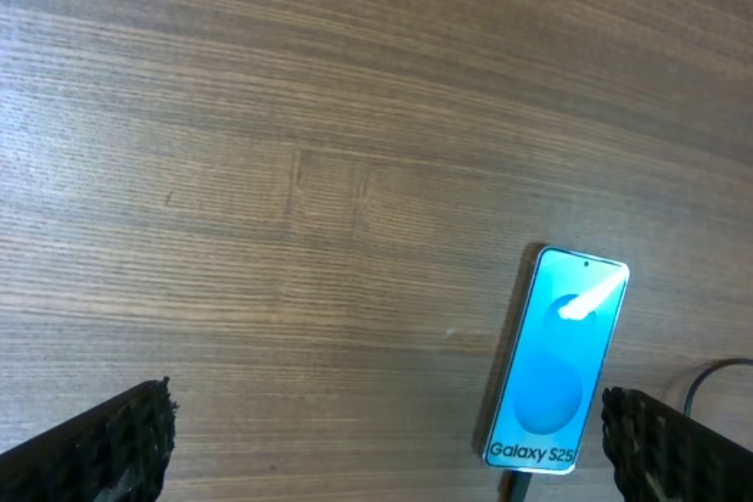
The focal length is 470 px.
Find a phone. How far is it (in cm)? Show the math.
Position in the image: (567, 321)
Endpoints: (524, 469), (586, 254)
Size in the image = sqrt((586 - 524)^2 + (469 - 254)^2) = 224 px
Actual size: about 14.6 cm
Depth = focal length * actual size / size in the image = 470 * 14.6 / 224 = 30.6 cm
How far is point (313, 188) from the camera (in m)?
0.250
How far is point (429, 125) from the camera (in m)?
0.263
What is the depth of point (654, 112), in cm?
30.5
